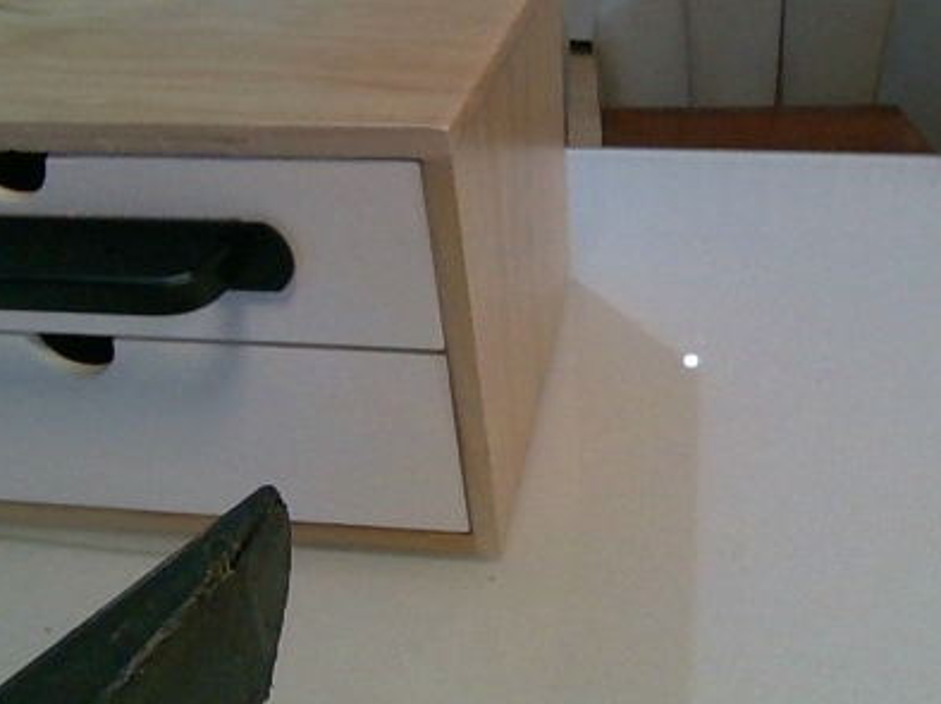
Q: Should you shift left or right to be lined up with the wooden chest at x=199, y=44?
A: Left
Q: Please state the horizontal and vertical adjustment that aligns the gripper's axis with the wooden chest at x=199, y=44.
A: Left 183 millimeters, down 34 millimeters
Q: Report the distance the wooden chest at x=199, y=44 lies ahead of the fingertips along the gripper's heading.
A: Approx. 336 millimeters
